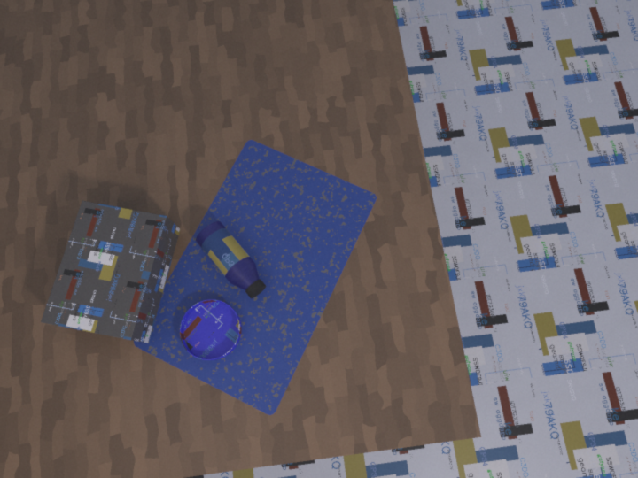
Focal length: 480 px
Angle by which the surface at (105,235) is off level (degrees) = 0 deg
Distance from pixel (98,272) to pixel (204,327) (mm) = 173 mm
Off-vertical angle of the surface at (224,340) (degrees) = 90 deg
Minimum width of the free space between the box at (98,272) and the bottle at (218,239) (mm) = 38 mm
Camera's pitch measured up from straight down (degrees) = 15 deg
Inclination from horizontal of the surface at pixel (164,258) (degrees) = 90 deg
